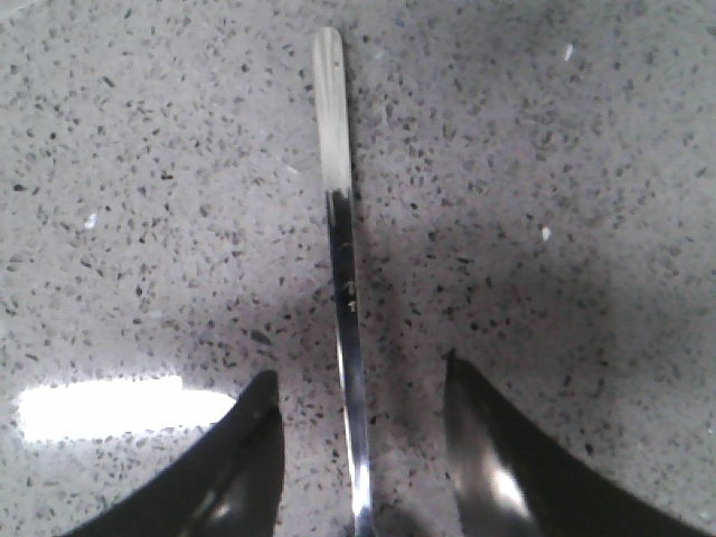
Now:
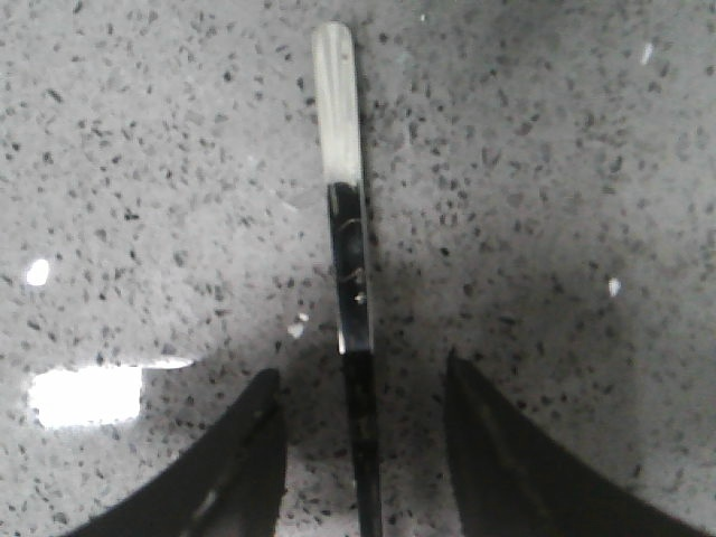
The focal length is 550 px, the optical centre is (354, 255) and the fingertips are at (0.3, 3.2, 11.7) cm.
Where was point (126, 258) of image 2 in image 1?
[162, 210]
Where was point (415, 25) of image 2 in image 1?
[390, 29]
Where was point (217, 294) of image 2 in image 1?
[233, 239]
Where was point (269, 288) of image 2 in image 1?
[274, 234]
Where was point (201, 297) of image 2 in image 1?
[221, 241]
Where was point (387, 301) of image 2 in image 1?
[369, 244]
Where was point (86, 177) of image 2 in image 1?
[131, 145]
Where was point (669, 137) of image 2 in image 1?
[586, 116]
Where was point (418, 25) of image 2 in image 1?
[392, 29]
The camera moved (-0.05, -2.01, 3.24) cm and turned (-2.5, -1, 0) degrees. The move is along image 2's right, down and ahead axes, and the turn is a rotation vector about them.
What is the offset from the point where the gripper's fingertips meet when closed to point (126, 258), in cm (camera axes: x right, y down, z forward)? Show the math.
Same point in image 1: (162, 210)
Lens distortion: small
With the camera's turn undone = (162, 210) rotated by (2.5, 1, 0) degrees = (172, 186)
Parallax in y = 186 - 258 = -72 px
Pixels from centre = 186 - 255 = -69 px
Depth = (focal length * move down - pixels from centre * move ahead) / parallax = (550 * (-2.01) - (-69) * 3.24) / (-72) = (-1105.5 - (-223.56)) / (-72) = -881.94 / (-72) = 12.2 cm
Right of the camera = (x - centre x) * depth / focal length = (126 - 354) * 12.2 / 550 = -5.1 cm
Down from the camera = (y - centre y) * depth / focal length = (258 - 255) * 12.2 / 550 = 0.1 cm
Offset = (right, down, depth) - fingertips = (-5.1, 0.1, 12.2) - (0.3, 3.2, 11.7) = (-5.4, -3.1, 0.5) cm
Between the fingers? no
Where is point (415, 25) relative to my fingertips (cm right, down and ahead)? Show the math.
Same point in image 1: (390, 29)
Lens distortion: small
With the camera's turn undone = (390, 29) rotated by (2.5, 1, 0) degrees = (400, 0)
Parallax in y = 0 - 25 = -25 px
Pixels from centre = 0 - 255 = -255 px
Depth = (focal length * move down - pixels from centre * move ahead) / parallax = (550 * (-2.01) - (-255) * 3.24) / (-25) = (-1105.5 - (-826.2)) / (-25) = -279.3 / (-25) = 11.2 cm
Right of the camera = (x - centre x) * depth / focal length = (415 - 354) * 11.2 / 550 = 1.2 cm
Down from the camera = (y - centre y) * depth / focal length = (25 - 255) * 11.2 / 550 = -4.7 cm
Offset = (right, down, depth) - fingertips = (1.2, -4.7, 11.2) - (0.3, 3.2, 11.7) = (0.9, -7.9, -0.5) cm
Between the fingers? no
